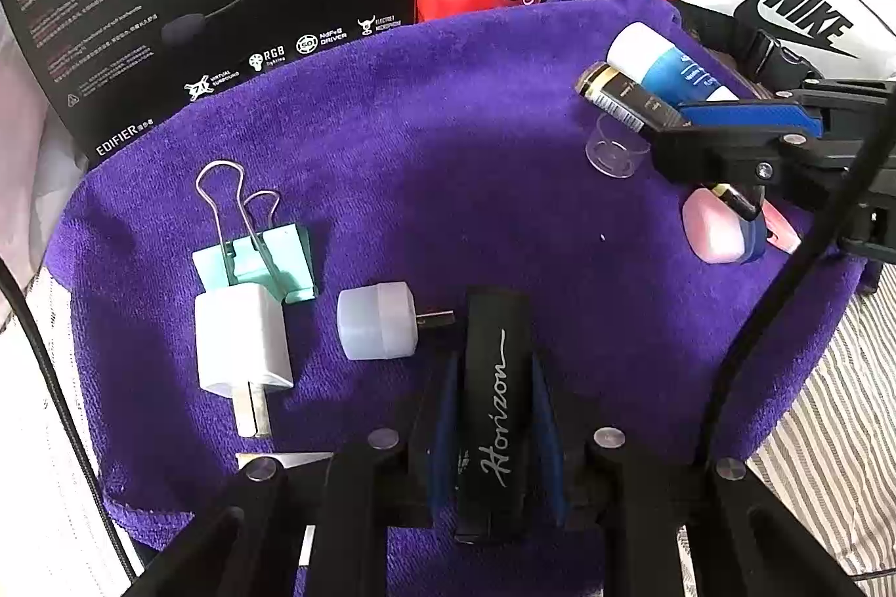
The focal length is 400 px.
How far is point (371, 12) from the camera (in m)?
0.180
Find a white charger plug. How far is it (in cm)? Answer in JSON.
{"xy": [241, 342], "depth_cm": 9.5}
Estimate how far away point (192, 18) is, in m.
0.120
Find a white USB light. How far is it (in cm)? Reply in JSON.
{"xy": [377, 323], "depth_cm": 10.9}
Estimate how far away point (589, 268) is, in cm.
15.0
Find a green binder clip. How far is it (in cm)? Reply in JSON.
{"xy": [264, 257], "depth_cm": 11.5}
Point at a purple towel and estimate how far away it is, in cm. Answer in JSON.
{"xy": [435, 172], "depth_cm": 16.1}
